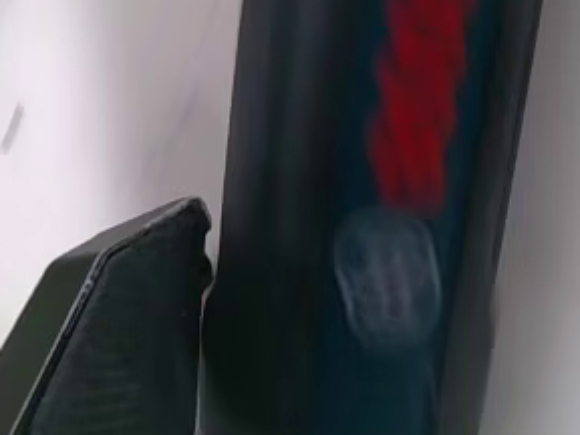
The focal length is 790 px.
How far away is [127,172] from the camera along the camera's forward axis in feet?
0.434

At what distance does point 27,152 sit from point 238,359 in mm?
64

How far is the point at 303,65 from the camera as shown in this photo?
8.2 centimetres

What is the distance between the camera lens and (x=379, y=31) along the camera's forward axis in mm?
78

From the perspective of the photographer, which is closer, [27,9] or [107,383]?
[107,383]

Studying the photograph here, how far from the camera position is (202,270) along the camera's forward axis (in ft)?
0.345

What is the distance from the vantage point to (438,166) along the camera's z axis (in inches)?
3.22

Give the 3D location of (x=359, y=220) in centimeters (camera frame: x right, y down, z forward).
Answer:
(0.8, 0.0, 8.4)

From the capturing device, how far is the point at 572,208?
0.105 m

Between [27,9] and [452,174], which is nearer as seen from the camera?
[452,174]

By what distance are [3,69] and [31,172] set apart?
0.059 ft

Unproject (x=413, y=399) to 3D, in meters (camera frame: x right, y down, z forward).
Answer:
(0.014, 0.020, 0.091)

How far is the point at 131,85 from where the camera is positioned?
12.7 cm

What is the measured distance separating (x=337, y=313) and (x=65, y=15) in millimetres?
73

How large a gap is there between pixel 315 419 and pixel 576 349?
0.042 metres

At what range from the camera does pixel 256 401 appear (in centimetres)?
9.3

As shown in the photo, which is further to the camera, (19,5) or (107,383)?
(19,5)

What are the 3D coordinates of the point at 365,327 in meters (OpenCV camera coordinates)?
(0.008, 0.012, 0.087)

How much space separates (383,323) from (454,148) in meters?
0.021

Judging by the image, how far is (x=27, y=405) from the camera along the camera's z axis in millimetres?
69
